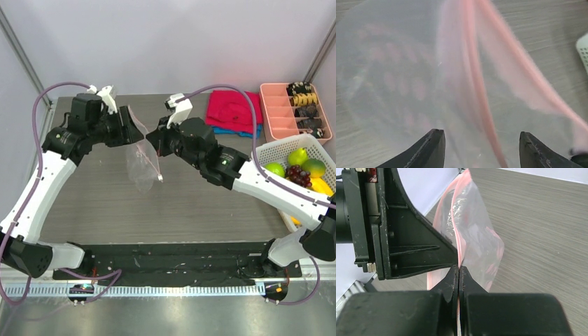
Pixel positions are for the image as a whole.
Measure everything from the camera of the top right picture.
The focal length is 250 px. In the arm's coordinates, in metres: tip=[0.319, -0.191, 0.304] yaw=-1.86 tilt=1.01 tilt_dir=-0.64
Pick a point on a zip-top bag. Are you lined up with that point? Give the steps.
Zip-top bag: pixel (390, 77)
Going straight down, the gripper lands at: (395, 122)
Offset right in the picture ≈ -0.008 m
Offset up in the picture ≈ 0.071 m
Picture right, in the arm's axes = (cos(yaw), sin(yaw)) = (cos(-1.86), sin(-1.86)) = (-0.285, -0.958)
Picture up, in the arm's axes = (-sin(yaw), cos(yaw)) = (0.958, -0.285)
Move = offset right · picture right + offset up · picture up = -0.008 · (-0.285, -0.958) + 0.071 · (0.958, -0.285) = (0.070, -0.013) m
Goal = tip + move = (0.319, -0.191) + (0.070, -0.013) = (0.389, -0.204) m
Distance to move = √(0.070² + (-0.013)²) = 0.071 m
Lined up (within 0.02 m)? 0.071 ≥ 0.02, so no
